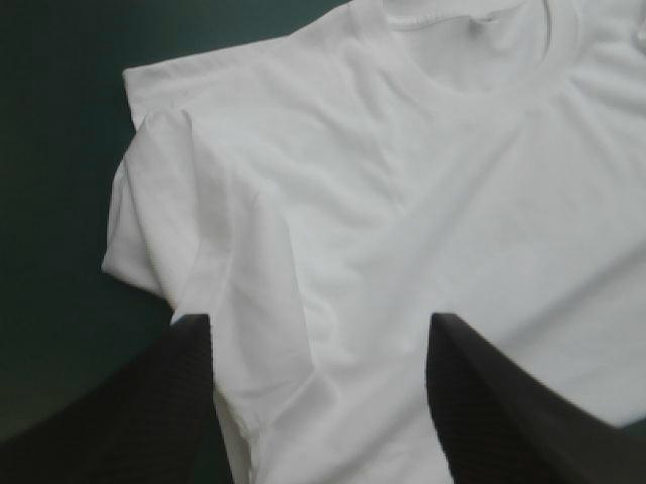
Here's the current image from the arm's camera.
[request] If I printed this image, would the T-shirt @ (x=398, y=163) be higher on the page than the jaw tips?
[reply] yes
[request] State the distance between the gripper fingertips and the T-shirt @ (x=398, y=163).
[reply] 0.244m
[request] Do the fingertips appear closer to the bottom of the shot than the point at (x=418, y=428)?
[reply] no
